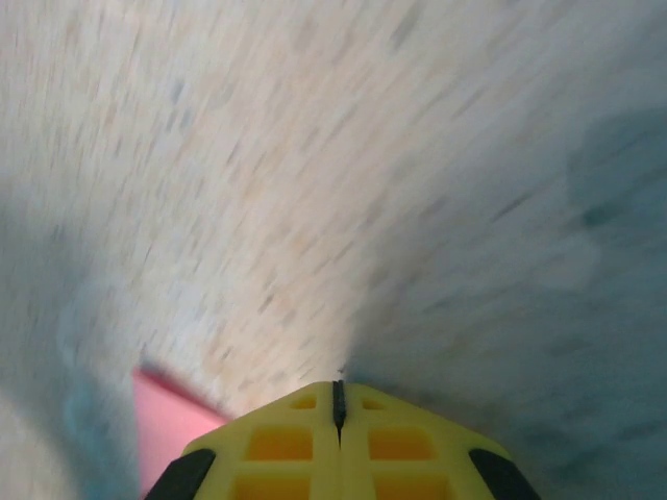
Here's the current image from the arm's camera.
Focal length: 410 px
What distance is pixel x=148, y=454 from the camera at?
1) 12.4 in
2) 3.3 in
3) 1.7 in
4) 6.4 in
4) 6.4 in
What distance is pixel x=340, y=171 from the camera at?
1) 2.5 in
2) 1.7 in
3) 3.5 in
3) 3.5 in
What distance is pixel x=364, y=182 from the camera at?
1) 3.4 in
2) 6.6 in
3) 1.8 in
1) 3.4 in
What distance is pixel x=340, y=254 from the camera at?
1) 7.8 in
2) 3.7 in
2) 3.7 in
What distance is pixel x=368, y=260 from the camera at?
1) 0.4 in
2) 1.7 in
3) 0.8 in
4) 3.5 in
4) 3.5 in
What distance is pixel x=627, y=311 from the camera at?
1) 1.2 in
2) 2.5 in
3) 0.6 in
2) 2.5 in
